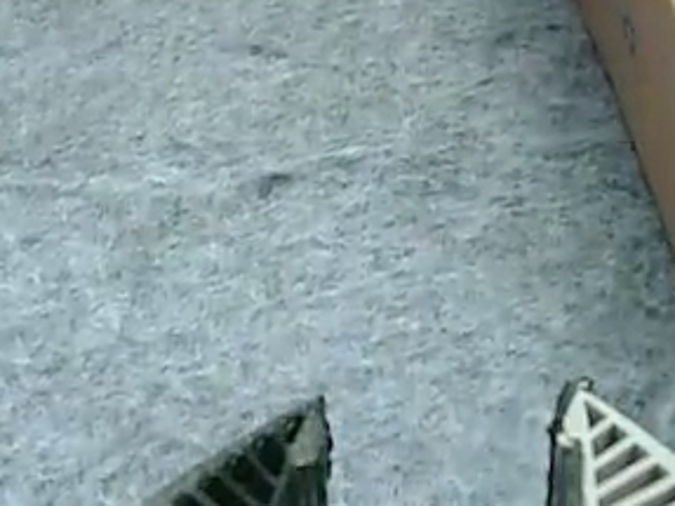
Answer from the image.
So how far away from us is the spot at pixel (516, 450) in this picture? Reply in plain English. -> The camera depth at the spot at pixel (516, 450) is 18.3cm.
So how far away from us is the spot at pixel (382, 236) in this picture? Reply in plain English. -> The camera depth at the spot at pixel (382, 236) is 20.9cm.
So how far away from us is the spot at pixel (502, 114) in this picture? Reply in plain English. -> The camera depth at the spot at pixel (502, 114) is 21.7cm.
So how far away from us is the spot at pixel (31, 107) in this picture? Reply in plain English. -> The camera depth at the spot at pixel (31, 107) is 24.2cm.
